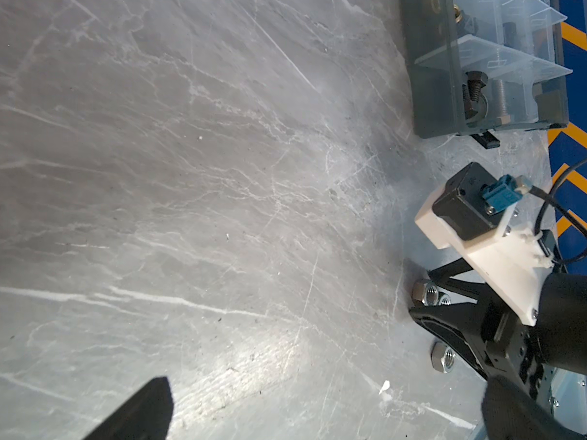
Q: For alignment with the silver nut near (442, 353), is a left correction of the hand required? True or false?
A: false
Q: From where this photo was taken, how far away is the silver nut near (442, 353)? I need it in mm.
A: 304 mm
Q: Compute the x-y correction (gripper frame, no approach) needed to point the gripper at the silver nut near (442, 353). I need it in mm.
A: right 105 mm, down 161 mm
